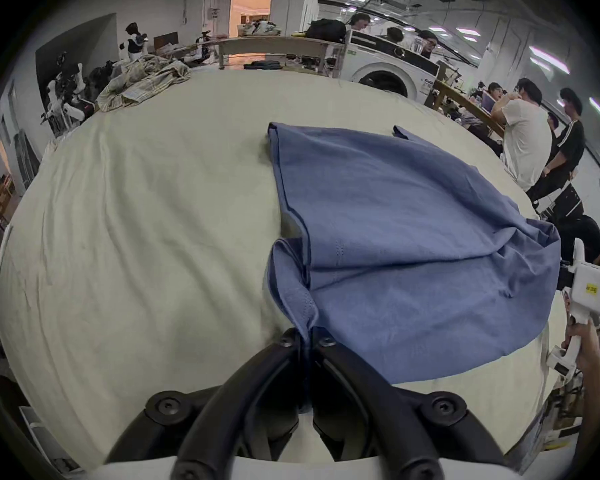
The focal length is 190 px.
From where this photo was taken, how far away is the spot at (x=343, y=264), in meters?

Roughly 0.127m from the viewpoint.

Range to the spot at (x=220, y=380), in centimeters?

The spot at (x=220, y=380) sits about 9.1cm away.

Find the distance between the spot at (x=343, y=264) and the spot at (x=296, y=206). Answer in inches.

The distance is about 2.3in.

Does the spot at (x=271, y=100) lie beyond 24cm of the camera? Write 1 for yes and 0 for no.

1

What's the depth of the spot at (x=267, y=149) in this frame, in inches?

It's 8.0in away.

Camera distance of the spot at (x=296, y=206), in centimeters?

Depth: 15.1cm.

